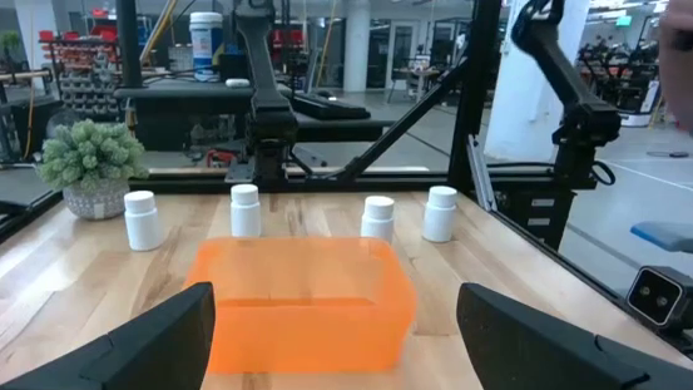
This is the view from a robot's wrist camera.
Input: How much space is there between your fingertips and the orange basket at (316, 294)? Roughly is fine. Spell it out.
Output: thirty-four centimetres
